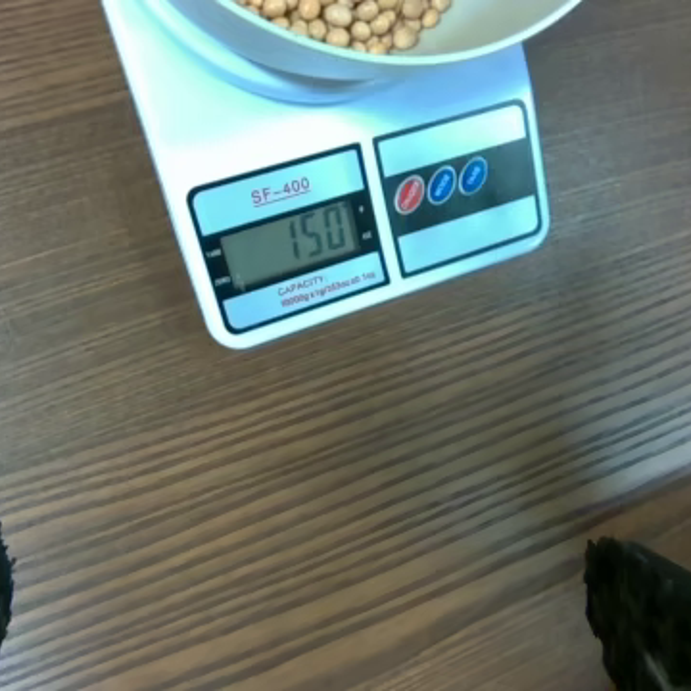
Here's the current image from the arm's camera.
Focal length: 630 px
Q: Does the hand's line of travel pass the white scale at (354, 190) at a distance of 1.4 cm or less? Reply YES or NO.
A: NO
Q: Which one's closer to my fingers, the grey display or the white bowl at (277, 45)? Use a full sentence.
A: From the fingertips, the nearer of the grey display and the white bowl is the white bowl.
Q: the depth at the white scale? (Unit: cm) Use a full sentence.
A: Along the camera's viewing axis, the white scale is 23.6 cm out.
